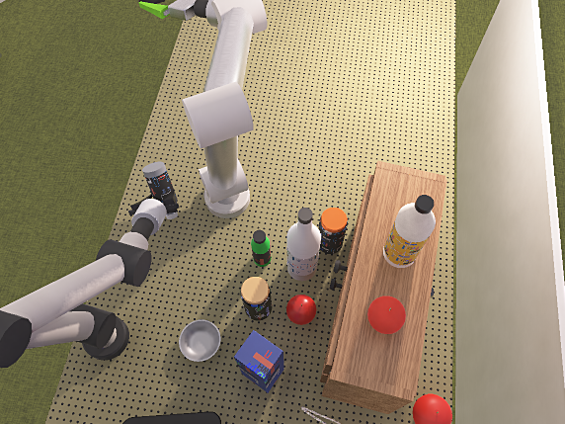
The range offset of the spot at [275, 202] beyond the bottle located at [261, 248] is 18.1 cm.
Of the spot at [229, 347] and the spot at [198, 152], the one with the larger depth is the spot at [198, 152].
In the real scene, the bottle located at [261, 248] and the spot at [198, 152] are separated by 40.8 cm, point to point.
In the comparison between the spot at [298, 370] and the spot at [180, 135], the closer to the camera is the spot at [298, 370].
The image puts the jar located at [332, 229] at a depth of 117.5 cm.
The distance between the camera and the spot at [267, 240] comes out to 119.6 cm.
